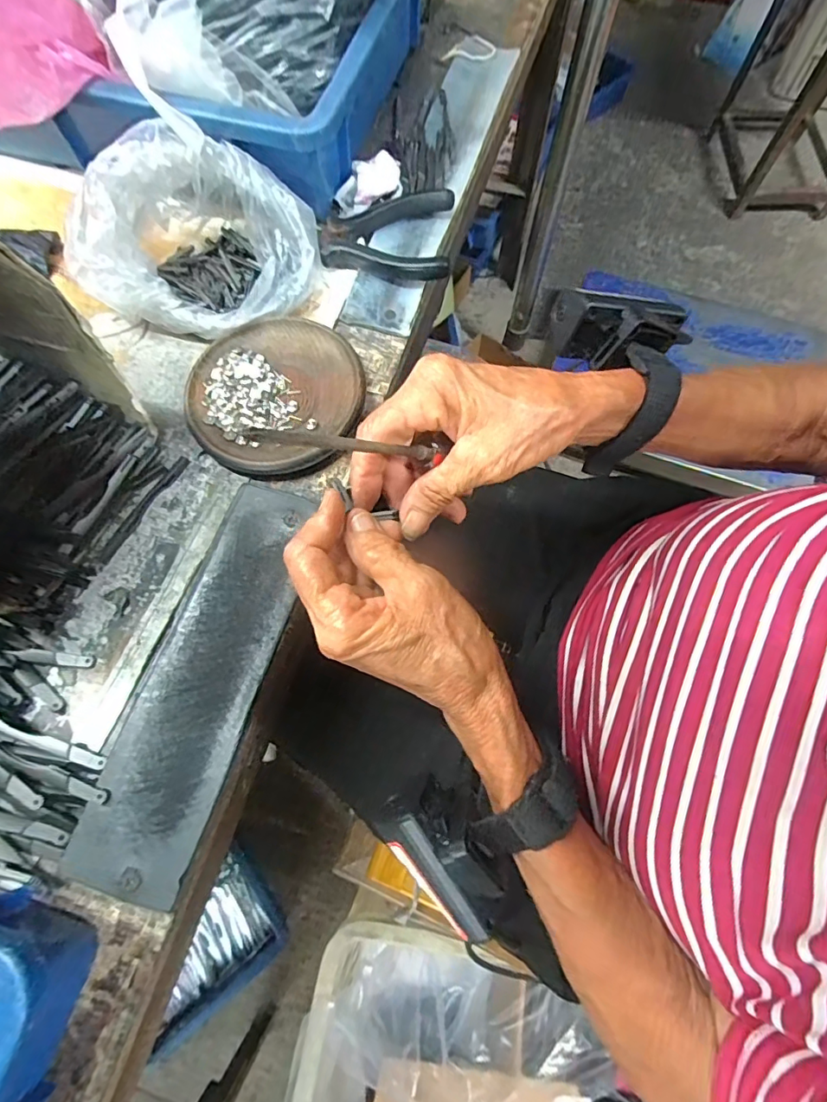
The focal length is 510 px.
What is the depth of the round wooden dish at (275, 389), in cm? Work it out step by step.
Endpoints: (184, 399), (365, 399)
Real size ≈ 11.8 cm
Size in pixels = 365 - 184 = 181 px
Distance from the camera = focal length × real size / size in pixels = 510 × 11.8 / 181 = 33.2 cm
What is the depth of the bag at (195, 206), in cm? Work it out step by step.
Endpoints: (64, 233), (317, 232)
Real size ≈ 16.4 cm
Size in pixels = √((317 - 64)² + (233 - 232)²) = 253 px
Distance from the camera = focal length × real size / size in pixels = 510 × 16.4 / 253 = 33.1 cm
